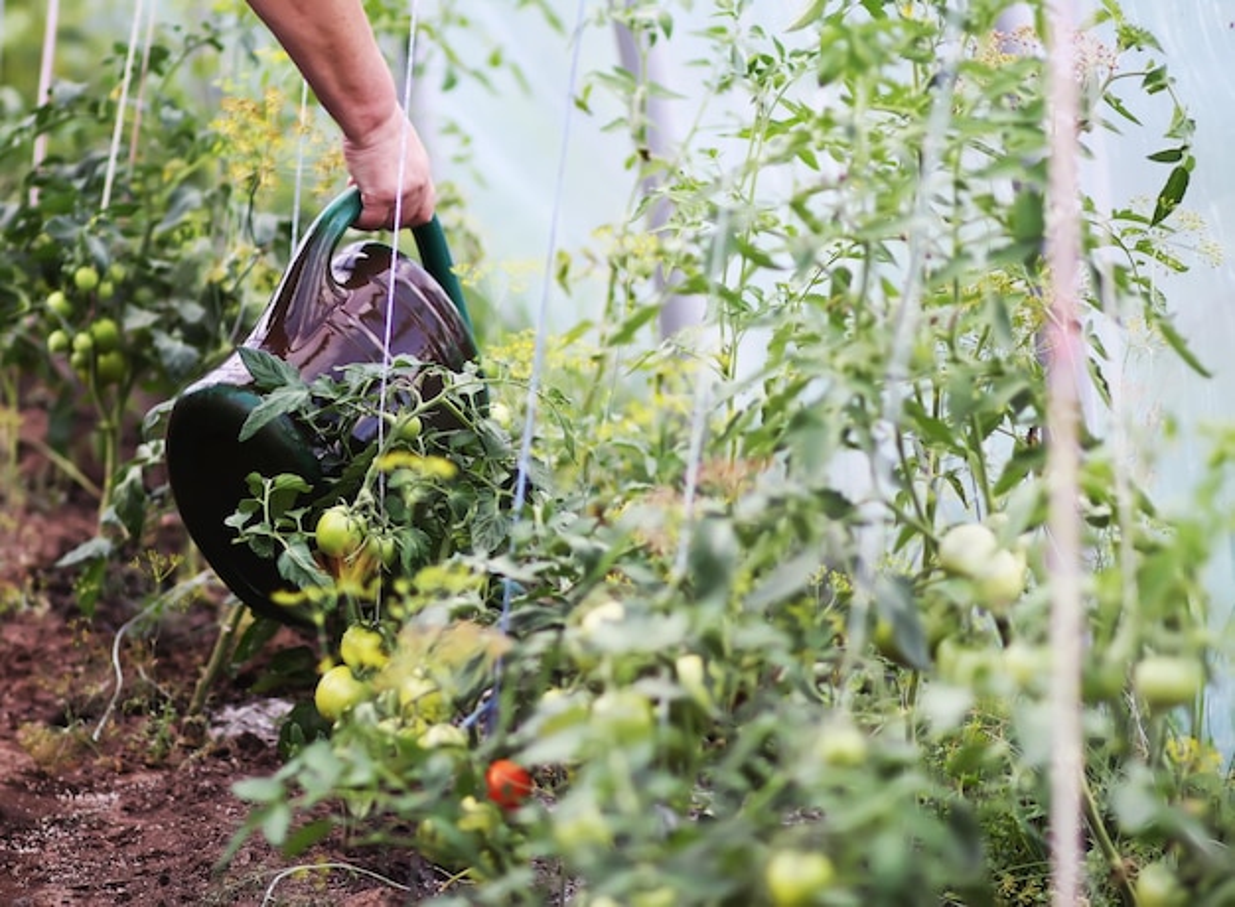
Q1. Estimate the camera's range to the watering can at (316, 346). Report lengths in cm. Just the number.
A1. 213.3

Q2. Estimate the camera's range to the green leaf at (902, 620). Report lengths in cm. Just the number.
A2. 162.9

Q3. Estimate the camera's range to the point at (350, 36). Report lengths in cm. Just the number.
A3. 213.4

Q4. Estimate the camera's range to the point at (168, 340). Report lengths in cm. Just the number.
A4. 270.9

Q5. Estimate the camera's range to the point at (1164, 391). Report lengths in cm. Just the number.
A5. 222.7

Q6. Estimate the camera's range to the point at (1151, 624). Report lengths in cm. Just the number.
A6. 158.7

